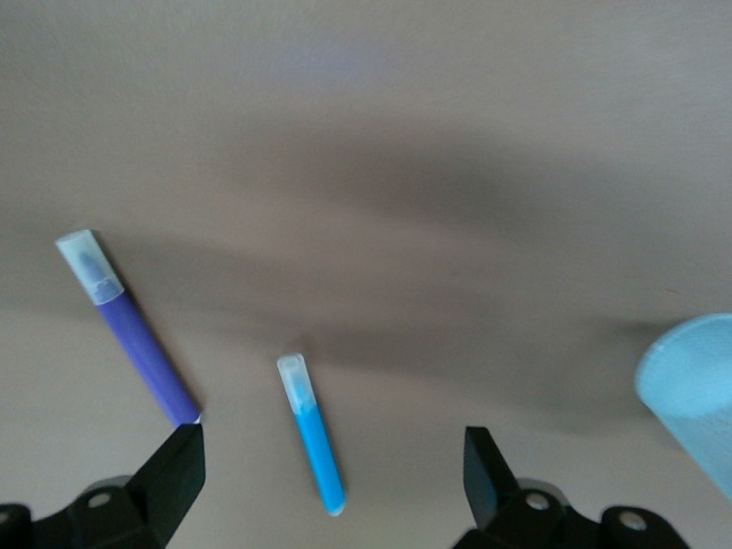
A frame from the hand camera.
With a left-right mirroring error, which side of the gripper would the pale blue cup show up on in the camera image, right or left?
Left

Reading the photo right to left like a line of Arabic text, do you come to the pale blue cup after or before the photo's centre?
Before

